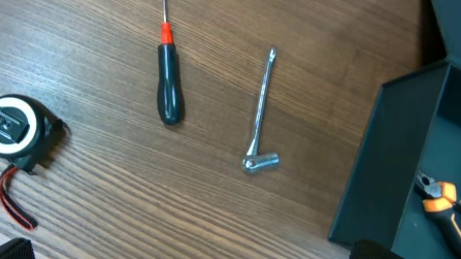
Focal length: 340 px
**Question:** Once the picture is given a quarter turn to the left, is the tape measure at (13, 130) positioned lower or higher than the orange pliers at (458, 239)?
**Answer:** lower

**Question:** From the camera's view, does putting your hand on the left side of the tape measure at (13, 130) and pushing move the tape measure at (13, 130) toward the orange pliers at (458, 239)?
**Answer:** yes

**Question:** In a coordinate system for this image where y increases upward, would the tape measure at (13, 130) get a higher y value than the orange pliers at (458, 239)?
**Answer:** yes

